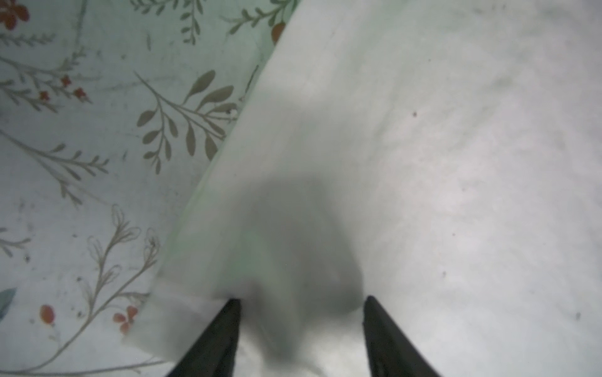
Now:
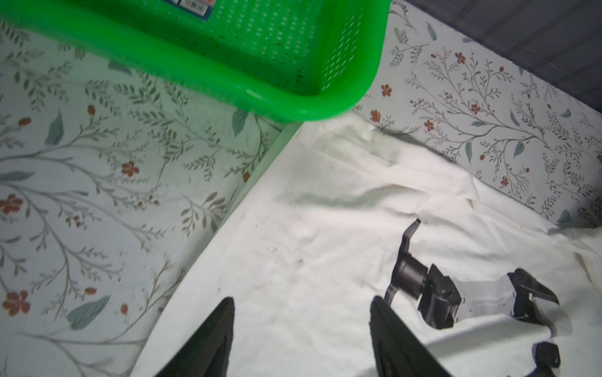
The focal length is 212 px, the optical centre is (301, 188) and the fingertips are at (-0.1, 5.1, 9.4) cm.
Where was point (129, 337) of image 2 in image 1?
[67, 365]
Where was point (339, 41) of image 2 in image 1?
out of view
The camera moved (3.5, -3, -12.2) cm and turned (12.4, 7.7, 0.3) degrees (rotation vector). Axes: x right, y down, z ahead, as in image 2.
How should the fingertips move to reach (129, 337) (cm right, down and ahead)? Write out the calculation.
In image 1: (67, 365)
Lens distortion: small
Corrected for the turn = (67, 365) rotated by (-12.4, -7.7, -0.3) degrees = (-99, 525)
Parallax in x = -99 - 129 = -228 px
Pixels from centre = -99 - 301 = -400 px
Depth = (focal length × move right - pixels from centre × move ahead) / parallax = (212 × 3.5 - (-400) × (-12.2)) / (-228) = (742 - 4880) / (-228) = -4138 / (-228) = 18.1 cm
Right of the camera ≈ -14.7 cm
Down from the camera ≈ 11.9 cm
Offset = (right, down, depth) - fingertips = (-14.7, 11.9, 18.1) - (-0.1, 5.1, 9.4) = (-14.6, 6.8, 8.7) cm
Between the fingers? no
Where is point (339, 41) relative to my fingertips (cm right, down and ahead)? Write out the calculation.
In image 1: out of view, so can't triangulate
Depth ≈ 21.6 cm
Right of the camera ≈ 3.9 cm
Down from the camera ≈ -14.0 cm
Offset = (right, down, depth) - fingertips = (3.9, -14.0, 21.6) - (-0.1, 5.1, 9.4) = (4.0, -19.1, 12.2) cm
Between the fingers? no
